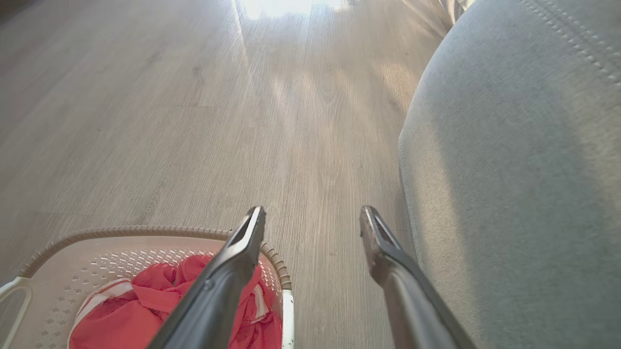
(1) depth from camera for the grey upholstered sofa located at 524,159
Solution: approximately 14.7 centimetres
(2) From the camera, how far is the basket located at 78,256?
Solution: approximately 26.6 centimetres
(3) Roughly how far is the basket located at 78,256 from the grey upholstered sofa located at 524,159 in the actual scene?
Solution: approximately 43.2 centimetres
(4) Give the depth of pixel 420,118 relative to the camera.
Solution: approximately 28.8 centimetres
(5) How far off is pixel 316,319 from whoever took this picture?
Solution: approximately 33.7 centimetres
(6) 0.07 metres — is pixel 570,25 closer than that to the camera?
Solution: no
